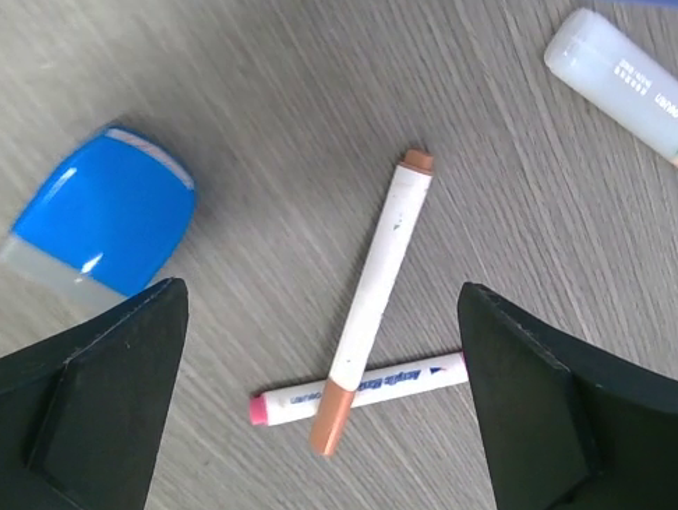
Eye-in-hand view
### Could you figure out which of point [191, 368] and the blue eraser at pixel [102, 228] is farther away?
point [191, 368]

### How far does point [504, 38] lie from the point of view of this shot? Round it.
7 inches

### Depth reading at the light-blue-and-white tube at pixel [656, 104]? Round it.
8 inches

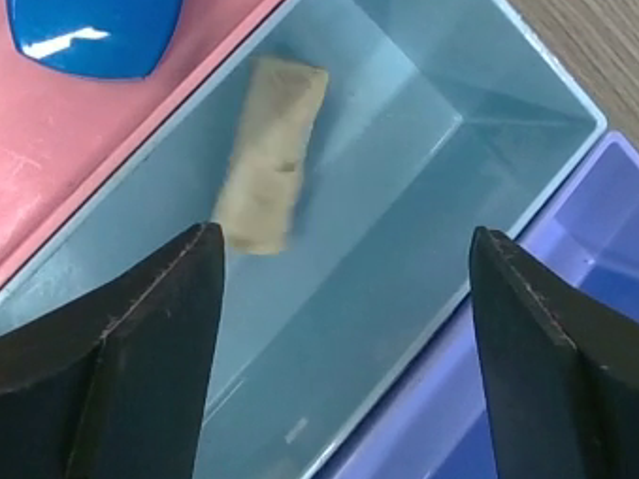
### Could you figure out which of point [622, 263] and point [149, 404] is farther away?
point [622, 263]

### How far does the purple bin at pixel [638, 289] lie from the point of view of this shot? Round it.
9 inches

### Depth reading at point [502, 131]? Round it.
8 inches

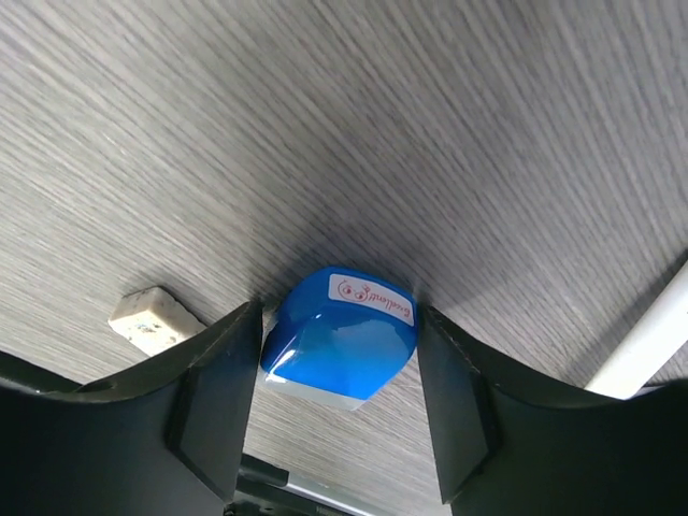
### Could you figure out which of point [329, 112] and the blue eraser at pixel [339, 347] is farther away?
the blue eraser at pixel [339, 347]

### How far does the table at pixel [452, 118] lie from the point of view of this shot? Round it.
4 inches

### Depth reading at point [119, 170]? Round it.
4 inches

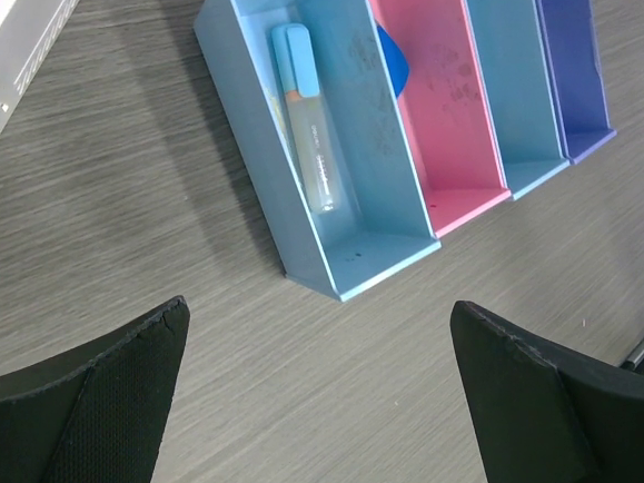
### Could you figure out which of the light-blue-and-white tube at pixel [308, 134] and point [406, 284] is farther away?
point [406, 284]

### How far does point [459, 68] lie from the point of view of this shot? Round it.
11 inches

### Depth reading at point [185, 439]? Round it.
11 inches

